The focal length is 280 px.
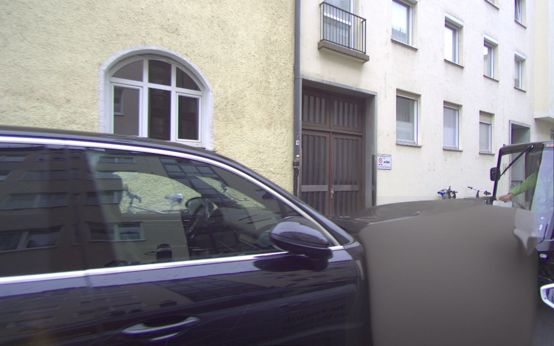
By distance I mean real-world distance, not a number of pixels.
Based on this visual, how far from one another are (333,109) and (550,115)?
1273 centimetres

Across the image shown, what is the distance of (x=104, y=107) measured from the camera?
4629 mm

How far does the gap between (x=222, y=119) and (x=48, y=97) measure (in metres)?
2.61

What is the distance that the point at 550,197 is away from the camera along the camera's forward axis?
3.81 m

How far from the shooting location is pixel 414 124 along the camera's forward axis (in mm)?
8826

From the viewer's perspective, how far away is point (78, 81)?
427 cm

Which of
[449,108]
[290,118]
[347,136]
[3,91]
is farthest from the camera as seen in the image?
[449,108]

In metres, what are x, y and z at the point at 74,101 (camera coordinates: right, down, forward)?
(-3.05, -1.06, 4.24)

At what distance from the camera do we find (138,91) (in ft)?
16.1

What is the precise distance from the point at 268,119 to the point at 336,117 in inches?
94.1

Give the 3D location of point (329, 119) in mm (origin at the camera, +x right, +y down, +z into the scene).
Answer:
(1301, -1401, 7396)

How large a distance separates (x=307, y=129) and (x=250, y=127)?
172cm

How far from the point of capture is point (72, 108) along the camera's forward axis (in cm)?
424

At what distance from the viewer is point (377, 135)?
7.79 m

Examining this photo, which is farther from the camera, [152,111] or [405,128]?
[152,111]

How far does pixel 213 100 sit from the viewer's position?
212 inches

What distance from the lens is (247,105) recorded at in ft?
18.8

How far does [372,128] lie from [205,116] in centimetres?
451

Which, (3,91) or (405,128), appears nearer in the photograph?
(3,91)

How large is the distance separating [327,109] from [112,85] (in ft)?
15.8

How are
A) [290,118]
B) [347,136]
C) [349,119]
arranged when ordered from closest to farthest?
1. [290,118]
2. [347,136]
3. [349,119]

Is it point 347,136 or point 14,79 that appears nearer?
point 14,79

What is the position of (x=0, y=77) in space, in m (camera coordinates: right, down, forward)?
(-3.77, -1.27, 3.84)
